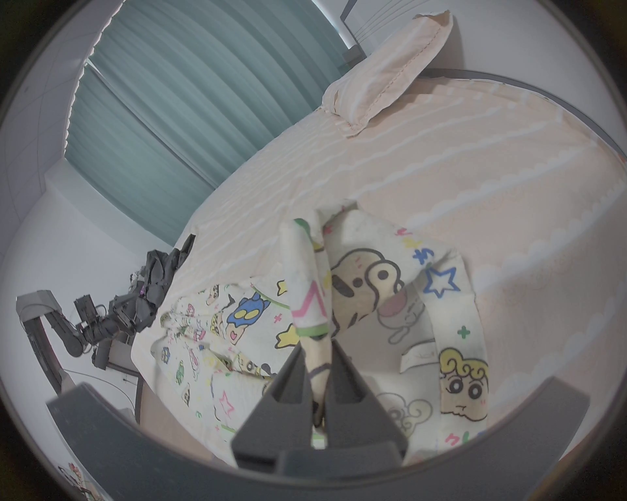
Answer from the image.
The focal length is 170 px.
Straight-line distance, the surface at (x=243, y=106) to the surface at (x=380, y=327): 168.4 centimeters.
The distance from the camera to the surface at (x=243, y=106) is 105.8 centimeters.
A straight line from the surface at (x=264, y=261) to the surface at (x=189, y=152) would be 182.7 centimeters long.
